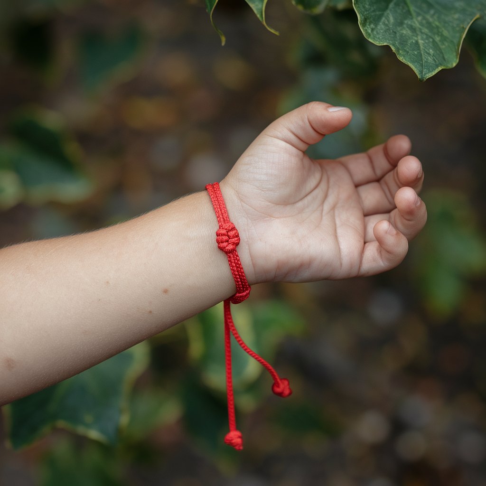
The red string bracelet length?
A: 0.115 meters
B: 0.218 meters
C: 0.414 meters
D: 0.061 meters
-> A
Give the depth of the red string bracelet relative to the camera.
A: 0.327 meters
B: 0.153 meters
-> A
